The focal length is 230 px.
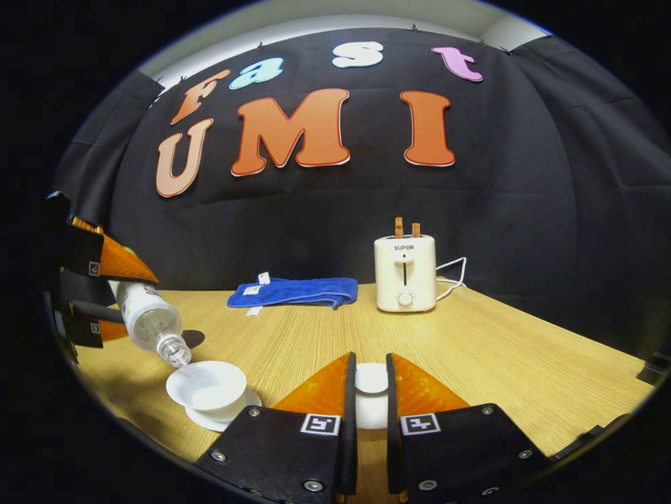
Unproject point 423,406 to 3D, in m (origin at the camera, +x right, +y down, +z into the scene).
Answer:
(0.035, 0.075, 0.068)

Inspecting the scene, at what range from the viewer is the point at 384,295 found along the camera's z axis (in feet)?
1.45

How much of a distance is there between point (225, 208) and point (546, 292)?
110.6cm

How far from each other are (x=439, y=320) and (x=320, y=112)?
0.71 meters

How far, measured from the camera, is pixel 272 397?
0.642 feet

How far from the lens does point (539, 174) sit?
46.3 centimetres

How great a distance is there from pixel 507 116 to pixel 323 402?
3.322ft

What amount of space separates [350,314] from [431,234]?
398mm

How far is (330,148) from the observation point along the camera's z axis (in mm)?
600

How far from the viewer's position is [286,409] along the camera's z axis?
0.240 ft

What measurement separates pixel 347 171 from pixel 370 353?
0.55 meters

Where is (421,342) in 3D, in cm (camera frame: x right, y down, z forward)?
(12.9, 15.8, 29.9)

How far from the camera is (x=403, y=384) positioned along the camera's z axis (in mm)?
91

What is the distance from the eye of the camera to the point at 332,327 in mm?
400

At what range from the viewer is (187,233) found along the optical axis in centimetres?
67.4

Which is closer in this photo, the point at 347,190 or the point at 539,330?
the point at 539,330

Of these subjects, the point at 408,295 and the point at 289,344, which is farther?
the point at 408,295

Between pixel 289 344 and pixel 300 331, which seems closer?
pixel 289 344

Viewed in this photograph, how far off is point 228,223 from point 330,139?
434 mm

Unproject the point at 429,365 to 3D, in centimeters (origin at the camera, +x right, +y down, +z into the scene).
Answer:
(11.5, 16.5, 23.4)

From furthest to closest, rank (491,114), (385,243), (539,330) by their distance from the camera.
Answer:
(491,114) > (385,243) > (539,330)

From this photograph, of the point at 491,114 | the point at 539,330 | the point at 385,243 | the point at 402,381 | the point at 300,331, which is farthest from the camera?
the point at 491,114

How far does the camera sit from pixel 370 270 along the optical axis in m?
0.69
